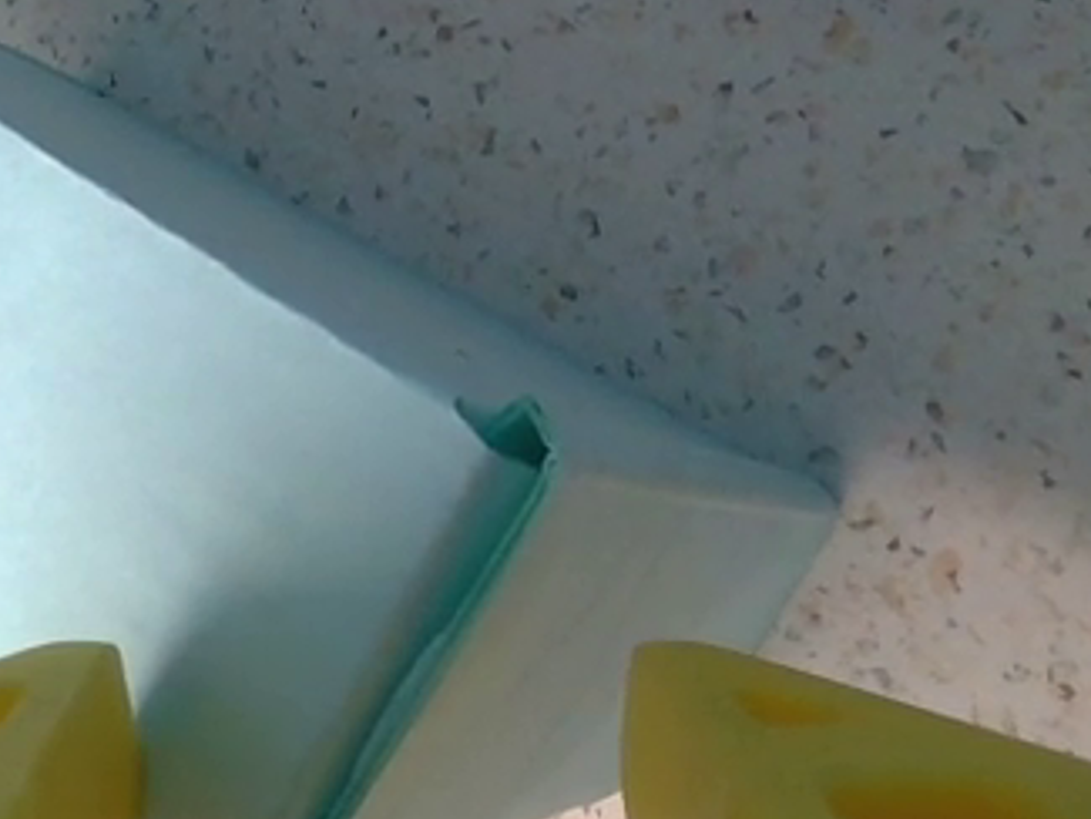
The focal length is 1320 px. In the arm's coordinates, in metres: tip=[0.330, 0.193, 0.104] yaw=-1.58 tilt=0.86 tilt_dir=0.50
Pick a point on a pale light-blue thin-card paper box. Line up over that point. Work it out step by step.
Pale light-blue thin-card paper box: pixel (68, 387)
Going straight down, the gripper lands at: (373, 706)
Gap right in the picture ≈ -0.024 m
Gap up in the picture ≈ 0.024 m
Picture right, in the arm's axes = (cos(yaw), sin(yaw)) = (cos(-1.58), sin(-1.58)) = (-0.009, -1.000)
Picture up, in the arm's axes = (-sin(yaw), cos(yaw)) = (1.000, -0.009)
Move = gap right · picture right + gap up · picture up = -0.024 · (-0.009, -1.000) + 0.024 · (1.000, -0.009) = (0.024, 0.024) m
Goal = tip + move = (0.330, 0.193) + (0.024, 0.024) = (0.354, 0.217) m
Length of the move = √(0.024² + 0.024²) = 0.034 m
Already lined up (within 0.02 m)? 0.034 ≥ 0.02, so no
